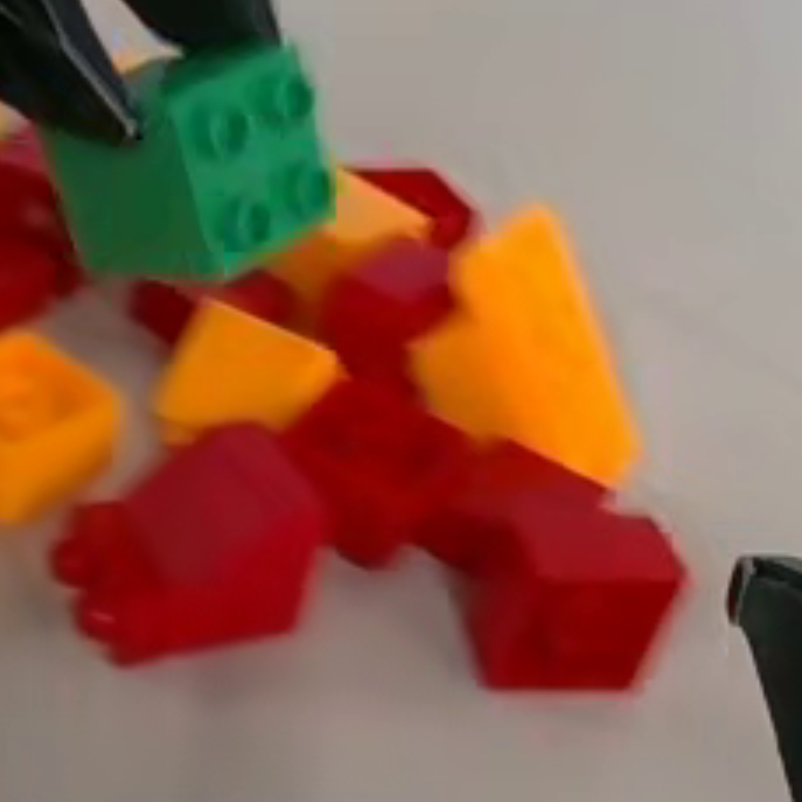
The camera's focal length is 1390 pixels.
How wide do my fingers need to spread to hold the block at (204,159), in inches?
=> 2.0
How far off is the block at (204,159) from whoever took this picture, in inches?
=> 9.4
